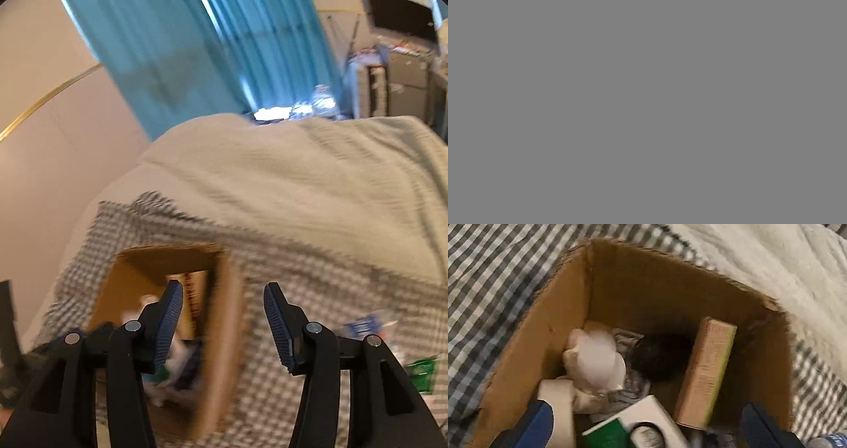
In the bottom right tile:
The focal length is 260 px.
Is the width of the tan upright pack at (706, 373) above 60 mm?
nope
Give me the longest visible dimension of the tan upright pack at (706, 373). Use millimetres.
103
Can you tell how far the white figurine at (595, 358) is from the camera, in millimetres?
241
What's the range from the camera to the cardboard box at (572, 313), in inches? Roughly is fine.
10
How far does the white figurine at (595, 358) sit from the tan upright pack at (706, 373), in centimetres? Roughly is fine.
10
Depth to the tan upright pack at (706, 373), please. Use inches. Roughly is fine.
9
